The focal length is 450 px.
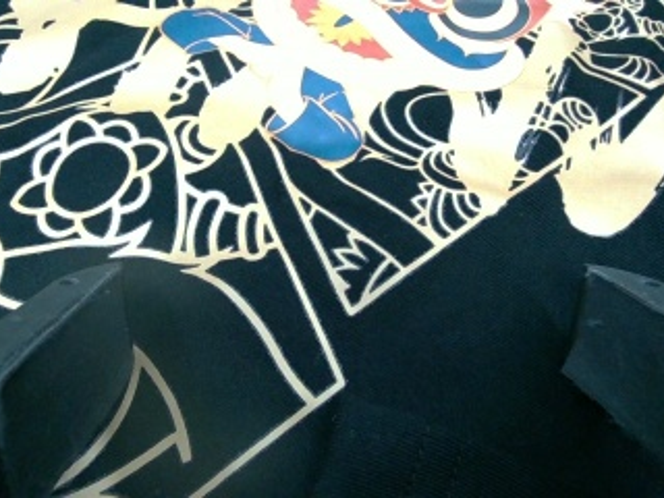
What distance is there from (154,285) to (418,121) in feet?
0.234

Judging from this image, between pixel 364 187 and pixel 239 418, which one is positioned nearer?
pixel 239 418

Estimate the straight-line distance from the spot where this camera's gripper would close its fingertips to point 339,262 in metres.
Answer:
0.020

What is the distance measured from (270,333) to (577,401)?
0.186ft

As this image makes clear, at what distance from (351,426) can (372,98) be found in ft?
0.253

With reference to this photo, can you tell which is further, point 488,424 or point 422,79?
point 422,79

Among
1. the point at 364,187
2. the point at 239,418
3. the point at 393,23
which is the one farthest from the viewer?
the point at 393,23

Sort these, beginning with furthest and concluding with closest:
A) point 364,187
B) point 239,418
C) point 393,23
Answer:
point 393,23 > point 364,187 > point 239,418

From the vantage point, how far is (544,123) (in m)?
0.112

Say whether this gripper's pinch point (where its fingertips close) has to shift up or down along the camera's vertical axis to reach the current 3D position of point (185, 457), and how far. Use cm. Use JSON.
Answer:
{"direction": "down", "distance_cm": 3.0}

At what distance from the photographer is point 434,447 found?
0.253 feet

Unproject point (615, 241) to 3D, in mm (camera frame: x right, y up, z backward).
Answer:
(59, 2, -98)

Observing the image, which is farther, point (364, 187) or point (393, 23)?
point (393, 23)

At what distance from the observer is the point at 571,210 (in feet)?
0.331

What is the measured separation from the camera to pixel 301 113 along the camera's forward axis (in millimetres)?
110

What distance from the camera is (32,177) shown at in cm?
9.7

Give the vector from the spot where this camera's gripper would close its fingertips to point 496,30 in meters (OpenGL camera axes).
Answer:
(0.043, 0.067, -0.014)

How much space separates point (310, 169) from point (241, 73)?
35 mm

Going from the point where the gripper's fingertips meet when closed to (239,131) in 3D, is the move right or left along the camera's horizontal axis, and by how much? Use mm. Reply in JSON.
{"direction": "left", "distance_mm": 24}

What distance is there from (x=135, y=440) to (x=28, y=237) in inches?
1.92

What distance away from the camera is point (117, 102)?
0.108 meters

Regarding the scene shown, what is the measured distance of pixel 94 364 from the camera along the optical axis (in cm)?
6.6

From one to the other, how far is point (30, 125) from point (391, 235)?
9.0 cm

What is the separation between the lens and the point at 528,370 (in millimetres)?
85

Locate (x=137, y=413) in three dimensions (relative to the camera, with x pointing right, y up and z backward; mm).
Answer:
(-35, -30, -79)

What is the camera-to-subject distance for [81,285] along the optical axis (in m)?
0.068

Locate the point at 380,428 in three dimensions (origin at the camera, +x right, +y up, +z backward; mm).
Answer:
(8, -31, -78)
